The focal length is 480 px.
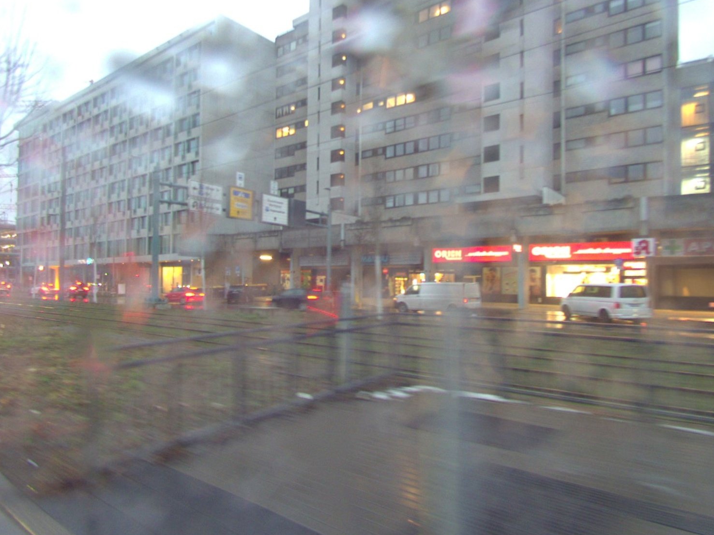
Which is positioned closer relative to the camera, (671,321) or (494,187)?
(671,321)

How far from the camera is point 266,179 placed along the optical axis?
31217mm

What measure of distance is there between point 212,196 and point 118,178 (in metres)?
48.5

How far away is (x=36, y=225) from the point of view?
113ft

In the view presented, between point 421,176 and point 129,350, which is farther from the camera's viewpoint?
point 421,176

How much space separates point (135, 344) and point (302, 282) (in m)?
43.3

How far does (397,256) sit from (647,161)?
20.9 meters

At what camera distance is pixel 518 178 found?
4397 centimetres

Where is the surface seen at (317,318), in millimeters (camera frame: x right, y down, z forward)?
(-1697, 2075, 20243)

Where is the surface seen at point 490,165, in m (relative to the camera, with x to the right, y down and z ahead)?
(12.06, -9.02, 45.46)

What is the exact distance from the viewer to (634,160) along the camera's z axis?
135 ft

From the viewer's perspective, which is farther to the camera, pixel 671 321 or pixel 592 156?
pixel 592 156

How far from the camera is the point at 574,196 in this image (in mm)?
43662

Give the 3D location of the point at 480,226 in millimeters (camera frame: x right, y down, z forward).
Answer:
(8539, -2796, 34691)

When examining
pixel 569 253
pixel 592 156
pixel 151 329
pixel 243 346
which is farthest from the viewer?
pixel 592 156

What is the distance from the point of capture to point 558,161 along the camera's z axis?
44866 millimetres

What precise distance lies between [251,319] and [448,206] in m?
35.5

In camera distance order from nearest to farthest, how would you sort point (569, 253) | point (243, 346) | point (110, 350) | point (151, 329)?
1. point (110, 350)
2. point (243, 346)
3. point (151, 329)
4. point (569, 253)

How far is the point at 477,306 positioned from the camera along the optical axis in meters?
28.3

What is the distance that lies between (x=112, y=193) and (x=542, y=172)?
58467mm

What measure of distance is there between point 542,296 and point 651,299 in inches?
575

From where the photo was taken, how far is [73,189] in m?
75.7

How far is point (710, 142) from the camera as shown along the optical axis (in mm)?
45003
